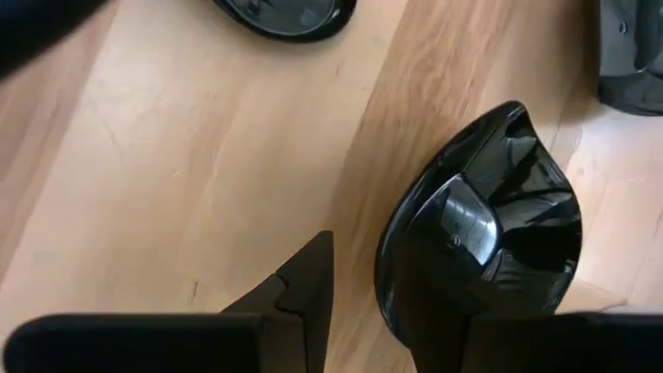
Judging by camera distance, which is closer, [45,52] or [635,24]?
[45,52]

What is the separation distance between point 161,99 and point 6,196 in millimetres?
54

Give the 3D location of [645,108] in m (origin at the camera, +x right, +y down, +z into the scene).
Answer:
(0.135, -0.035, 0.143)

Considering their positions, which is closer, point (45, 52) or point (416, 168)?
point (45, 52)

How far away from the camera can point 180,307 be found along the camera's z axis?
0.119 meters

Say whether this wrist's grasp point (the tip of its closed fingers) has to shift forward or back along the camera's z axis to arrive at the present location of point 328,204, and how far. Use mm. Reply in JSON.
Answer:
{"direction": "forward", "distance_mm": 21}

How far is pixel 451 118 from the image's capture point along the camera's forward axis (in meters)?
0.143

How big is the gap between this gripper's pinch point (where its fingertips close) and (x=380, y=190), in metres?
0.034

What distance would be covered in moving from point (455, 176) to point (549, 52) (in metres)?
0.092

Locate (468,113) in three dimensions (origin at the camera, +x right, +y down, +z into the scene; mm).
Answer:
(58, -33, 145)

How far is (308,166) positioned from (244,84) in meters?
0.037

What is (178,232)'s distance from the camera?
11.6 centimetres

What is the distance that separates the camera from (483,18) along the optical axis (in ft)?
0.468

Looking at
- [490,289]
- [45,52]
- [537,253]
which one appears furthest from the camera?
[537,253]

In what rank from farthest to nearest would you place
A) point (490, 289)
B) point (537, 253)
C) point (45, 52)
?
point (537, 253)
point (45, 52)
point (490, 289)

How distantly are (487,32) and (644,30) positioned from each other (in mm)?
57

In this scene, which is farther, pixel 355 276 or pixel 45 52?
pixel 355 276

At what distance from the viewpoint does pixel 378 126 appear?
0.438ft

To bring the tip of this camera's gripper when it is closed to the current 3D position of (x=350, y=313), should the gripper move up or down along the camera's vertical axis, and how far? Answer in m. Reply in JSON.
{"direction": "down", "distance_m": 0.032}

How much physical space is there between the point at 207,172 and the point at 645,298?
0.244 metres

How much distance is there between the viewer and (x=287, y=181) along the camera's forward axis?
125mm

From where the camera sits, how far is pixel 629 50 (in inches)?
5.34

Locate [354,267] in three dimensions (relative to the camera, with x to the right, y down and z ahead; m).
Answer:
(0.008, 0.032, 0.136)

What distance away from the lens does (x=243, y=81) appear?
117 millimetres

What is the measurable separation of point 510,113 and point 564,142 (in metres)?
0.065

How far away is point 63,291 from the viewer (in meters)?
0.108

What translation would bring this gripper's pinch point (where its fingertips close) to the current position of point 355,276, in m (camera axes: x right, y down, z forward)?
(-0.001, 0.016, 0.027)
